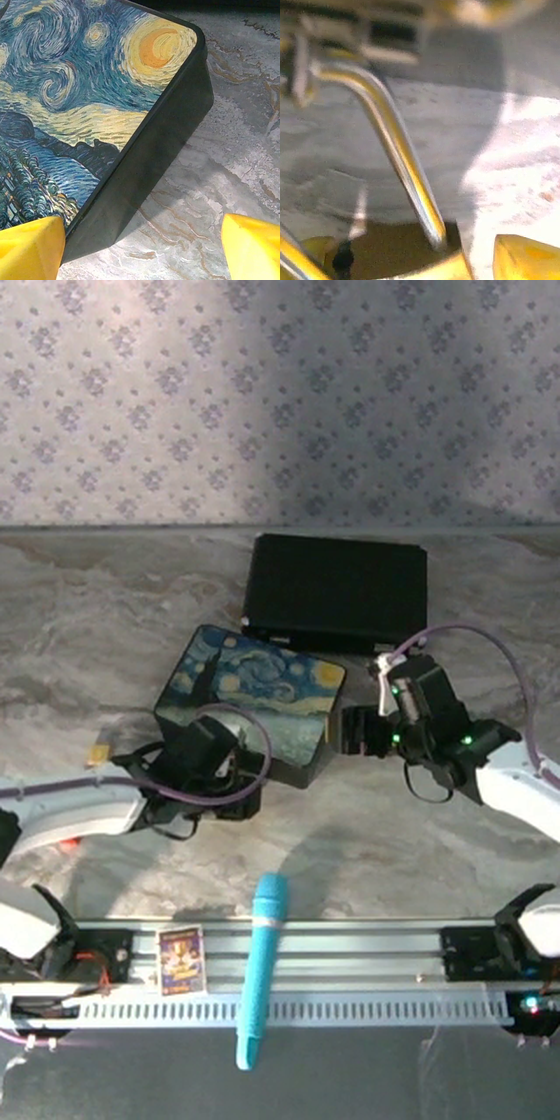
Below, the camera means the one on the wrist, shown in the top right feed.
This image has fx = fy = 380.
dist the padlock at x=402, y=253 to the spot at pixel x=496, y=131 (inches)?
1.8 in or so.

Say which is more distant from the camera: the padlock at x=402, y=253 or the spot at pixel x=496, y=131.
The spot at pixel x=496, y=131 is deeper.

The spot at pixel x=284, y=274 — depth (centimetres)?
Maybe 7.2 cm.

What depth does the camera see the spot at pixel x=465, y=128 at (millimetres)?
It's roughly 107 mm from the lens.

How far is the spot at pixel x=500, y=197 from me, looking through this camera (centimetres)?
Estimated at 11.4 cm.

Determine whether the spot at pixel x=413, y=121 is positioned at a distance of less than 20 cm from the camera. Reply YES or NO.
YES

